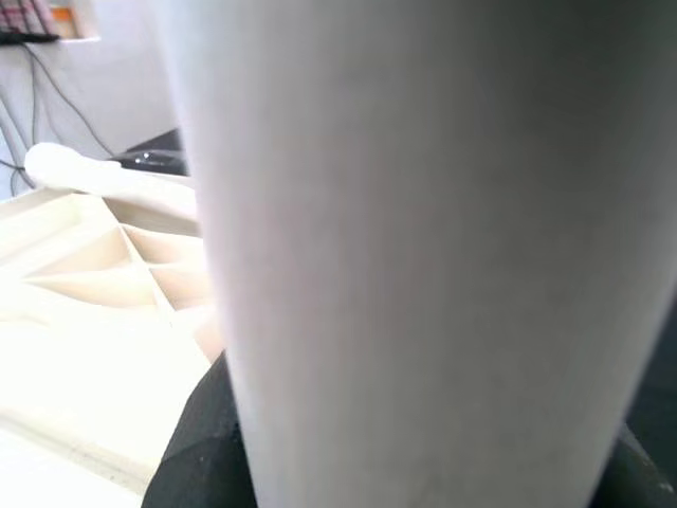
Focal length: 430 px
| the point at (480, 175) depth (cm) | 3.5 |
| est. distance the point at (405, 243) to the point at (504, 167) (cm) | 1.1 |
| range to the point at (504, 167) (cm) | 3.5 |
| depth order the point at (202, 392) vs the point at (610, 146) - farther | point at (202, 392) |
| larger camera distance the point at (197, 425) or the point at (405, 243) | point at (197, 425) |
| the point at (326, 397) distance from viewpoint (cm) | 4.8 |
